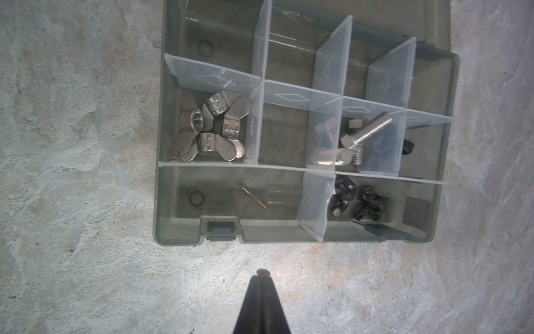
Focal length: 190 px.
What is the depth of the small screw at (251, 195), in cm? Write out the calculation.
Physical size ≈ 3.8 cm
Endpoints: (242, 186), (266, 209)
Size in the image = sqrt((266 - 242)^2 + (209 - 186)^2) = 33 px
Distance = focal length * physical size / size in the image = 190 * 3.8 / 33 = 21.9 cm
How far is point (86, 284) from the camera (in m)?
0.181
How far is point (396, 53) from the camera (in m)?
0.197
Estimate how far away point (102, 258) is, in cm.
18.3
